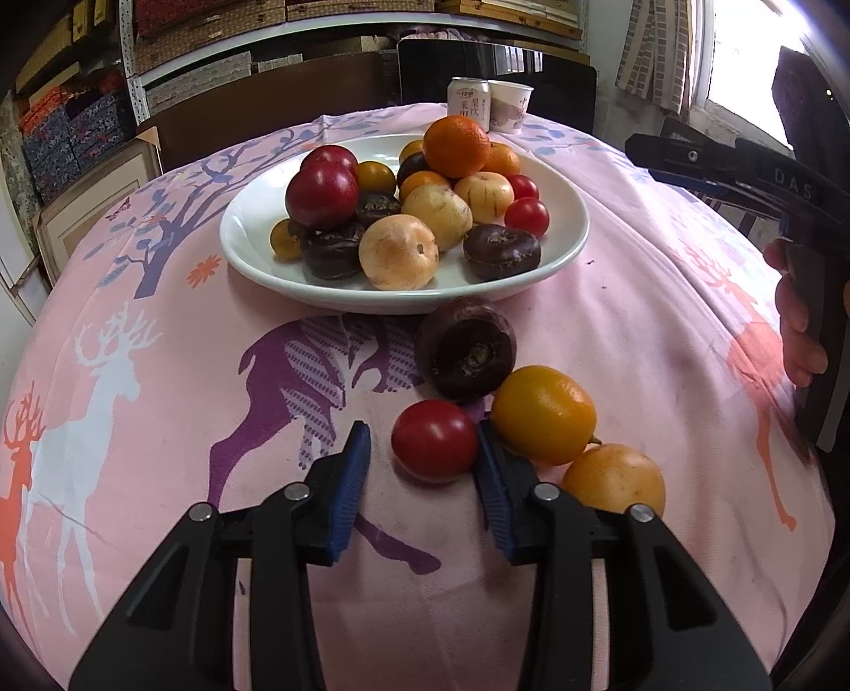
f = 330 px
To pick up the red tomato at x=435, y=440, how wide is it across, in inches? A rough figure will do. 1in.
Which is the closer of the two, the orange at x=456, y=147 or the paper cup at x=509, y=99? The orange.
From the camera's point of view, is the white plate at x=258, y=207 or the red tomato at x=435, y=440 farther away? The white plate.
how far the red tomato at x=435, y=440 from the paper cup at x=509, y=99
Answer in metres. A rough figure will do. 0.50m.
